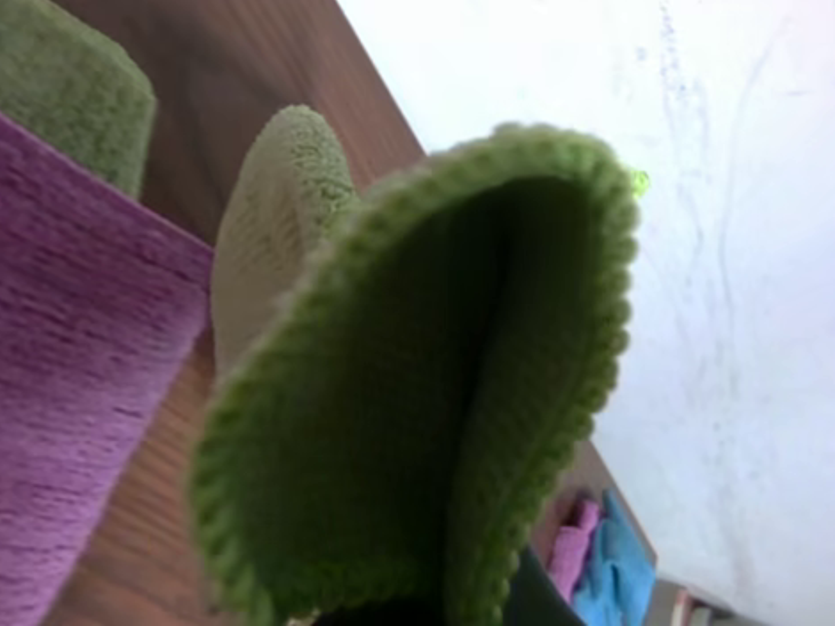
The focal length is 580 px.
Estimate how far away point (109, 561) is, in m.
0.208
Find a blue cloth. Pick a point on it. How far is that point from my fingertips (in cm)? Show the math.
Where the fingertips would meet: pixel (430, 512), depth: about 9.5 cm
Blue cloth: pixel (619, 575), depth: about 58.4 cm
Forward = object depth - fingertip depth = 58.4 - 9.5 = 48.9 cm
Right of the fingertips: about 18.7 cm
Down from the fingertips: about 23.8 cm
Distance = sqrt(forward^2 + right^2 + down^2) = sqrt(48.9^2 + 18.7^2 + 23.8^2) = 57.5 cm
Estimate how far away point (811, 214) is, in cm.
36.5
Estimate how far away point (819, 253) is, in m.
0.389
